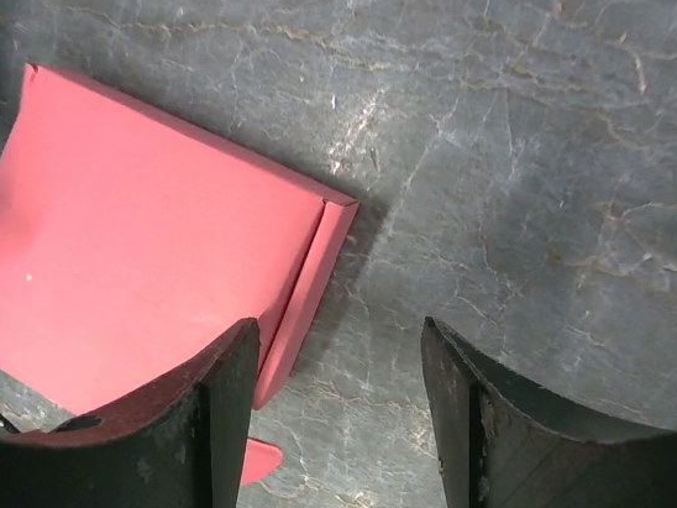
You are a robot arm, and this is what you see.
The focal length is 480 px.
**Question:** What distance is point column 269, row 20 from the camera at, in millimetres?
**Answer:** Close to 172 millimetres.

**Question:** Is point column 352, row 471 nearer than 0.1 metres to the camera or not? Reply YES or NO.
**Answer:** NO

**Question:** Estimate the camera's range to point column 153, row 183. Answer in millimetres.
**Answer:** I'd say 160 millimetres.

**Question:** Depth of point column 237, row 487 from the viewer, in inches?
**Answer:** Somewhere near 4.6 inches.

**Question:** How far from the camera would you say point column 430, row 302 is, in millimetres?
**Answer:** It's about 170 millimetres away.

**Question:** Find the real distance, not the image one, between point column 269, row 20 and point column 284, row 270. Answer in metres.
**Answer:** Estimated: 0.090 metres.

